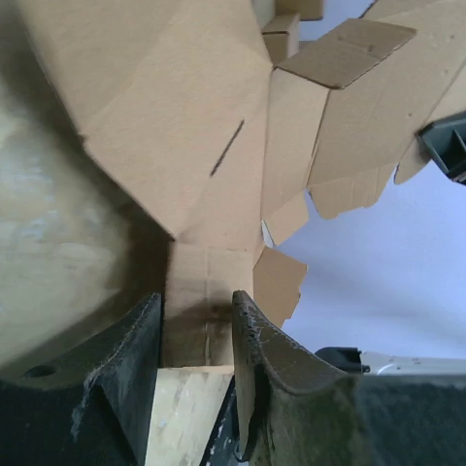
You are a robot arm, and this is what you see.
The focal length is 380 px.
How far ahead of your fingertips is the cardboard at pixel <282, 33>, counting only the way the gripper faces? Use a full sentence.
Along where the gripper points, the separation between its tips and the cardboard at pixel <282, 33> is 35.1 centimetres.
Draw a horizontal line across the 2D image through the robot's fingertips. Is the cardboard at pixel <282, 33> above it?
Yes.
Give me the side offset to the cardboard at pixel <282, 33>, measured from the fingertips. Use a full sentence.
To line the gripper up with the cardboard at pixel <282, 33>, it needs to move 7.9 centimetres right.
